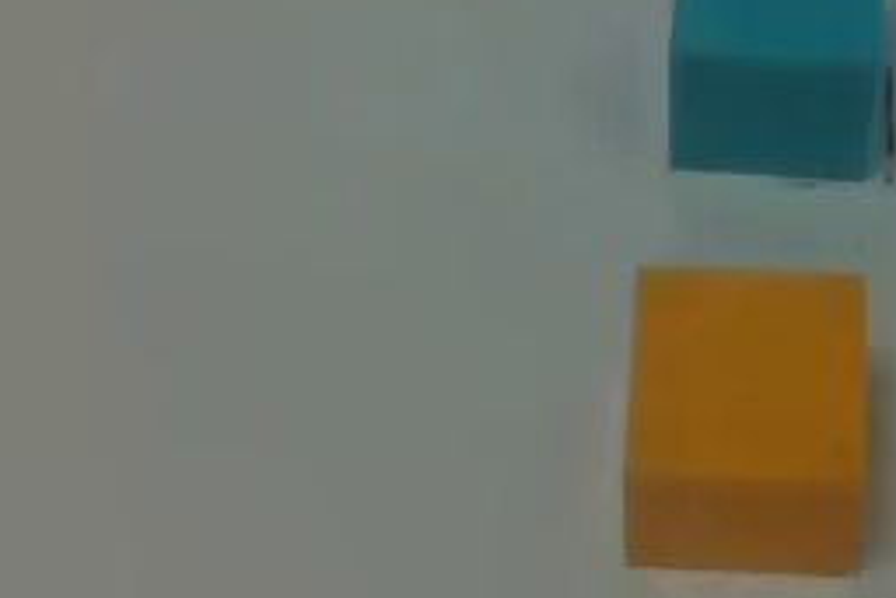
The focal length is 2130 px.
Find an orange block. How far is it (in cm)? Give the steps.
Location: (747, 403)
Edge pixels: (747, 271), (747, 568)
Size in the image = 568 - 271 = 297 px
Real size ≈ 5.2 cm
Depth = focal length · real size / size in the image = 2130 · 5.2 / 297 = 37.3 cm
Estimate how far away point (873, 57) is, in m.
0.403
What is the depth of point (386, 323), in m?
0.407
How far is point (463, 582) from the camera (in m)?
0.377
